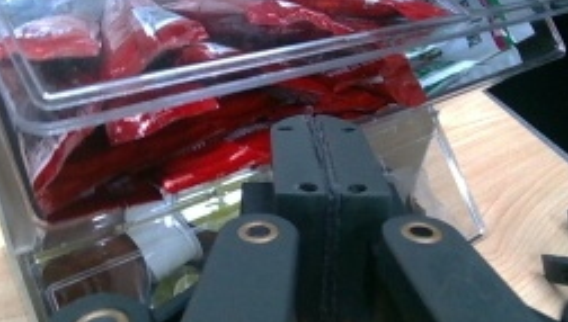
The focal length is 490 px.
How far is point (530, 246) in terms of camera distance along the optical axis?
446mm

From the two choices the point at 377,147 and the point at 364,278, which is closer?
the point at 364,278

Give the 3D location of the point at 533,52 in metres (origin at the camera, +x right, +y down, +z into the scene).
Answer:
(0.128, -0.056, 0.251)

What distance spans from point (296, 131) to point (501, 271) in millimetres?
361

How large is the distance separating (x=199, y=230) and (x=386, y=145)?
0.142 m

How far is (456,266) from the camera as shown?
2.73 inches

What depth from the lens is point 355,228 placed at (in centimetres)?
8.9

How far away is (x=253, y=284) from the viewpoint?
6.5cm

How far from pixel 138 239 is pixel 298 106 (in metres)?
0.136

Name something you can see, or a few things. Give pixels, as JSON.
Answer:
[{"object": "clear drawer organizer", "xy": [172, 86]}]

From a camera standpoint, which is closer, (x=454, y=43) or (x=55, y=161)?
(x=55, y=161)

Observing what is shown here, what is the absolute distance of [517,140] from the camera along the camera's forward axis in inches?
21.78

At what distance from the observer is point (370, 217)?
8.8 centimetres

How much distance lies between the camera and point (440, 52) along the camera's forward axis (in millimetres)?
227

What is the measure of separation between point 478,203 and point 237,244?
1.434ft

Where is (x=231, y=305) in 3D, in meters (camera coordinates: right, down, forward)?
(-0.007, 0.018, 0.061)

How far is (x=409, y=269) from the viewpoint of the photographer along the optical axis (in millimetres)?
69
